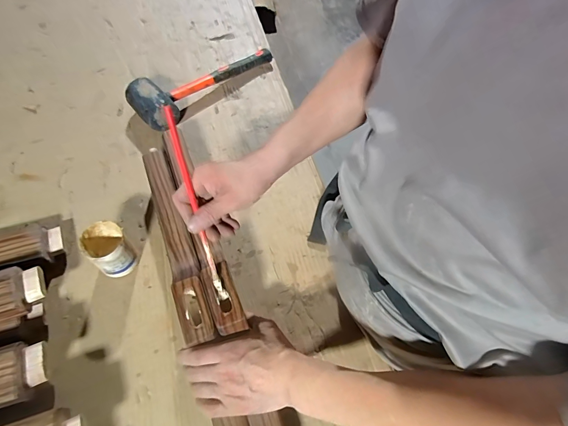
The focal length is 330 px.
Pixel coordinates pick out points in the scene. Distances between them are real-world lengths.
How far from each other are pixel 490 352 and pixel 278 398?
23.1cm

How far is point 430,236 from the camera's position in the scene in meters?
0.295

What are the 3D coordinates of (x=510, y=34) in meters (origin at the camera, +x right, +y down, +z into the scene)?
(0.122, -0.097, 0.180)

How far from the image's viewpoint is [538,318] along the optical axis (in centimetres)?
25.9

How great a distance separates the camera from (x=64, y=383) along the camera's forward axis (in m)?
0.449

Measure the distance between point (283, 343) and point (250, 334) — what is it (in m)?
0.045

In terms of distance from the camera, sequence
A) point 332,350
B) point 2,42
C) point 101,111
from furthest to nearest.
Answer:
point 2,42
point 101,111
point 332,350

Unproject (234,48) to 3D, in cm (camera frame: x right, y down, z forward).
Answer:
(-13.1, -44.1, 89.0)

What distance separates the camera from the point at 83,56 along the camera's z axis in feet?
2.764

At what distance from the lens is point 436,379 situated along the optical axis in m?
0.309

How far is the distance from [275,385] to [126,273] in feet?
0.998

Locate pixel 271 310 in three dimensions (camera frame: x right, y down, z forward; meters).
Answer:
(-0.020, 0.152, 0.517)

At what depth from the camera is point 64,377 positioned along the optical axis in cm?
45.3

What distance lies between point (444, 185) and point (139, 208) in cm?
52.7

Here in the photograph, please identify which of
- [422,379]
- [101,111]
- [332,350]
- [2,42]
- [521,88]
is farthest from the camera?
[2,42]

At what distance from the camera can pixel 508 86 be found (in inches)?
7.65

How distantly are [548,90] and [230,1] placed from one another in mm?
1063

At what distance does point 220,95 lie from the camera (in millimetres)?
796

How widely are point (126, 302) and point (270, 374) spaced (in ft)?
0.875

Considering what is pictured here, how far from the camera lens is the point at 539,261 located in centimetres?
21.4

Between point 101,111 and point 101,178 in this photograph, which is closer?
point 101,178

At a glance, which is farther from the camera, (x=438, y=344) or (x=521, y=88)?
(x=438, y=344)
